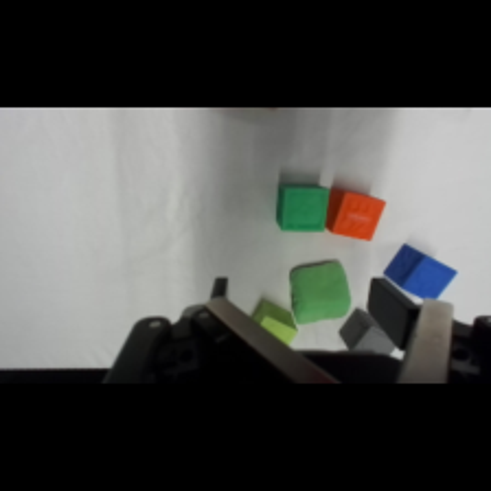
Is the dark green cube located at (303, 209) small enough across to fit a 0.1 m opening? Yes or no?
yes

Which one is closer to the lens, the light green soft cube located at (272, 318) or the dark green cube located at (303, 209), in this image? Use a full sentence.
Checking the light green soft cube located at (272, 318) against the dark green cube located at (303, 209), the one with less depth is the dark green cube.

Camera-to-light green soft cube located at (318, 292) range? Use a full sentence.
The picture puts the light green soft cube located at (318, 292) at a depth of 0.379 m.

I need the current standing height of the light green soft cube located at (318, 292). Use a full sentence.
The light green soft cube located at (318, 292) stands 0.049 m high.

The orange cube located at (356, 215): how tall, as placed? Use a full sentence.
In this pose, the height of the orange cube located at (356, 215) is 0.053 m.

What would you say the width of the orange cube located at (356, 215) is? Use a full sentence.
The real width of the orange cube located at (356, 215) is roughly 0.060 m.

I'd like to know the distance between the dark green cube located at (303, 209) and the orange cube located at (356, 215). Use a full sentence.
As the crow flies, the dark green cube located at (303, 209) to the orange cube located at (356, 215) is 0.067 m.

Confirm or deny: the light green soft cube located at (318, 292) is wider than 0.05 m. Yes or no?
yes

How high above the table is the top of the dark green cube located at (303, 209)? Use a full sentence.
Measured up from the table, the highest point of the dark green cube located at (303, 209) is at 0.050 m.

